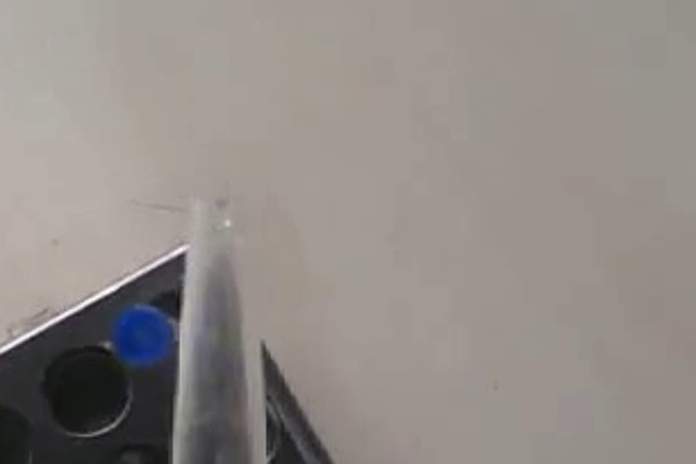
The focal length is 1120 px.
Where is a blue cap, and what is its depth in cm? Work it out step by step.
Position in the image: (142, 328)
Edges: (143, 305), (143, 365)
Apparent span = 365 - 305 = 60 px
Real span: about 1.2 cm
Distance from the camera = focal length * real span / apparent span = 1120 * 1.2 / 60 = 22.4 cm
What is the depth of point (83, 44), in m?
0.357
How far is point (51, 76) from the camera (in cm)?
35.5
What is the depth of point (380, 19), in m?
0.368
